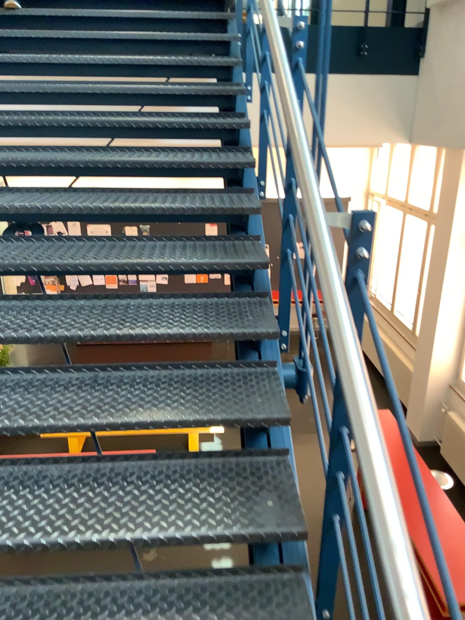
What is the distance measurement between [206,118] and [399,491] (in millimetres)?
2574

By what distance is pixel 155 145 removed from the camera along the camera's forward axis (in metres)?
2.69

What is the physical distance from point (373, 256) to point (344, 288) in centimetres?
11

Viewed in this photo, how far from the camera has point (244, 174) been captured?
101 inches

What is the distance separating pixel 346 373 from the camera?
30.8 inches

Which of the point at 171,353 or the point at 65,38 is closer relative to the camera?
the point at 171,353

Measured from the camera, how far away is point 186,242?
2182 mm

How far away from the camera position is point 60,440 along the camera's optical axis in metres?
1.60

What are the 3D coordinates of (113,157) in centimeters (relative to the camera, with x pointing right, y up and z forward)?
(-58, 71, 252)

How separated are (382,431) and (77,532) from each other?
0.96m

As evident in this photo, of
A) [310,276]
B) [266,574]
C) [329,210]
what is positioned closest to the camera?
[329,210]

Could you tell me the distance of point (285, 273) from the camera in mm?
1881

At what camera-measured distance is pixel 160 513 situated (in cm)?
143

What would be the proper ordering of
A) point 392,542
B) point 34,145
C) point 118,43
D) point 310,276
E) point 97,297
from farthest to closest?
point 118,43 > point 34,145 > point 97,297 > point 310,276 > point 392,542

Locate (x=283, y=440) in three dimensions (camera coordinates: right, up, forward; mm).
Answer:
(173, -459, 1714)

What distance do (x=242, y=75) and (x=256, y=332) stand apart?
1.94 metres

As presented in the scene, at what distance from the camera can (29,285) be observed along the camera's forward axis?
2.03 m

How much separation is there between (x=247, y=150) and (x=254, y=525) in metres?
1.91

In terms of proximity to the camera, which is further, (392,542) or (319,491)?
(319,491)

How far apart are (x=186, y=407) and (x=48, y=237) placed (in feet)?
3.35

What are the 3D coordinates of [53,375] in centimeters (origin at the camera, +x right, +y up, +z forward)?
(-63, -25, 180)

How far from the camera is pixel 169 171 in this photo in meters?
2.55

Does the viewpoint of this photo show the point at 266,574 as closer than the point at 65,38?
Yes
